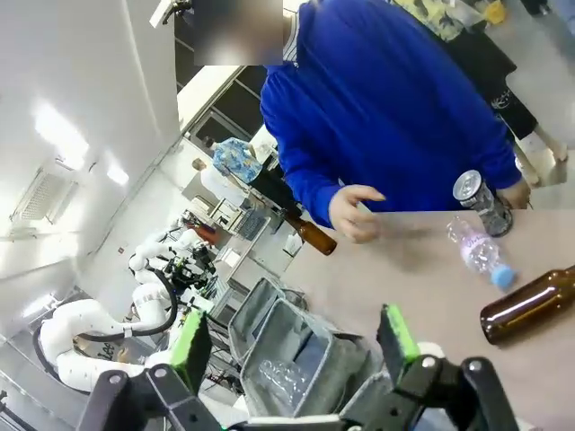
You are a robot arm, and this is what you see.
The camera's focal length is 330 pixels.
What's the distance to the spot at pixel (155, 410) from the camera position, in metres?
0.092
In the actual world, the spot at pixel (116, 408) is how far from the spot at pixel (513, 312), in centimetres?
38.3
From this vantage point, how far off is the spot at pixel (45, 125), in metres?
1.881
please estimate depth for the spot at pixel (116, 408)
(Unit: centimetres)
7.8
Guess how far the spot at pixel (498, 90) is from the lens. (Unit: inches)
46.9
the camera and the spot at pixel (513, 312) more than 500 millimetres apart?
no
